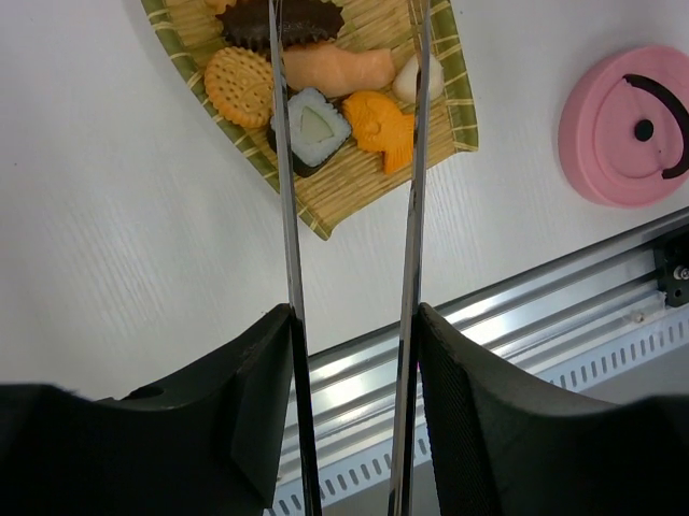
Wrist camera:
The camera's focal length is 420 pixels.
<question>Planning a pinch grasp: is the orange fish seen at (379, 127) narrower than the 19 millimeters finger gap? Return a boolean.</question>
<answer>False</answer>
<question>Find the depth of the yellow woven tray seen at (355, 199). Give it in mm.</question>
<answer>~285 millimeters</answer>
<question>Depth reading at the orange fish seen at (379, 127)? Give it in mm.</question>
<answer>~267 millimeters</answer>
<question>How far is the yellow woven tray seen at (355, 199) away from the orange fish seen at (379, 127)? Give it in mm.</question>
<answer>~49 millimeters</answer>
